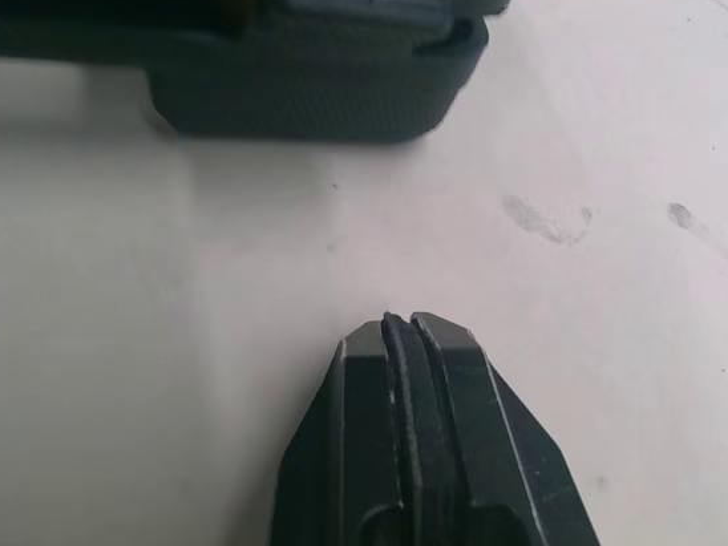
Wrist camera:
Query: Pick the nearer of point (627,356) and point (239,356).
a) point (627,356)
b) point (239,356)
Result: b
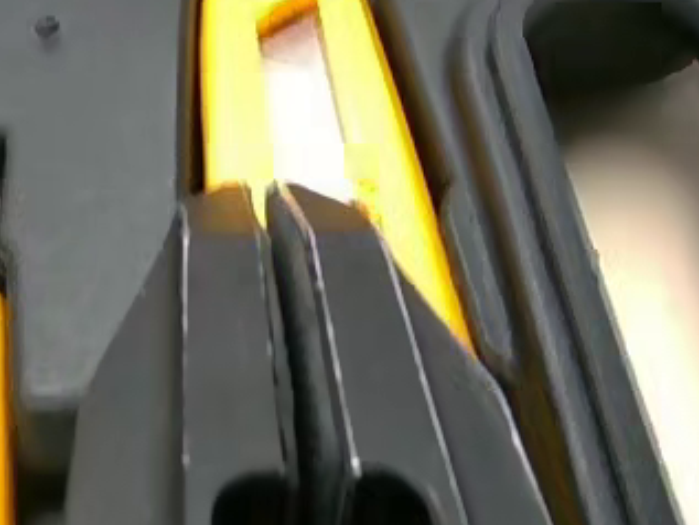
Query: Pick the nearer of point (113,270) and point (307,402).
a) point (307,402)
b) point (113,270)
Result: a
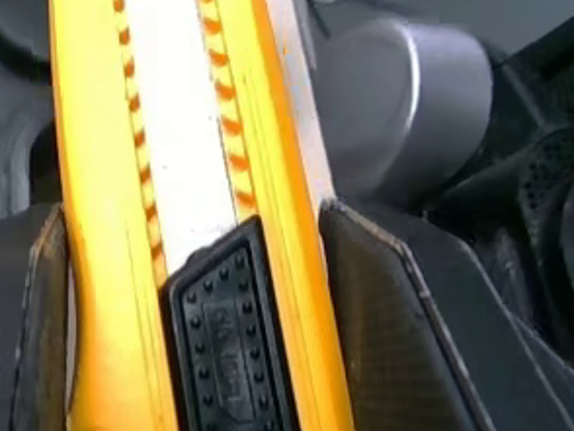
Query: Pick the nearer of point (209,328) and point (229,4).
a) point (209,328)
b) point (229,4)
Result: a
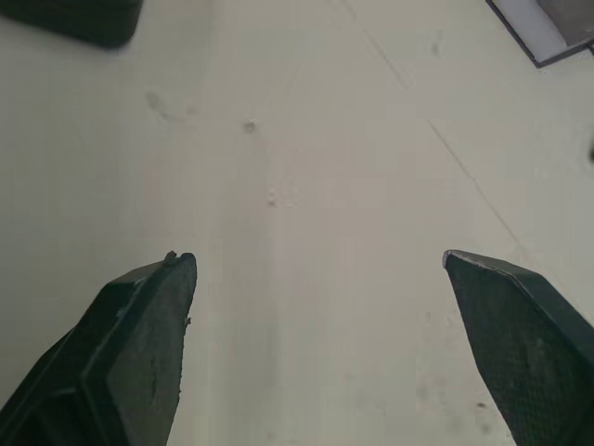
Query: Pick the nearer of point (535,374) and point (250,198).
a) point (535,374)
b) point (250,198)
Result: a
